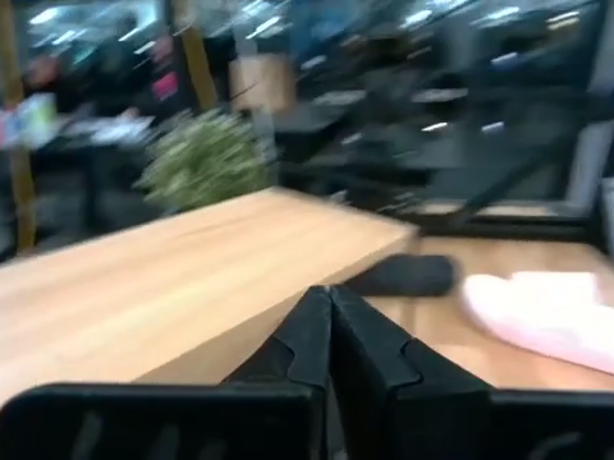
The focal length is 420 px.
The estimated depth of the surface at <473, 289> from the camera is 55.0 cm.
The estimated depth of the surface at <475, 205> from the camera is 79.3 cm.
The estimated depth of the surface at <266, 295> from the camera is 27.0 cm.
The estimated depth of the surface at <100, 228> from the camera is 297.1 cm.
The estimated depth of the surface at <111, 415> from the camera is 3.4 cm.
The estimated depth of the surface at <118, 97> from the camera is 283.0 cm.
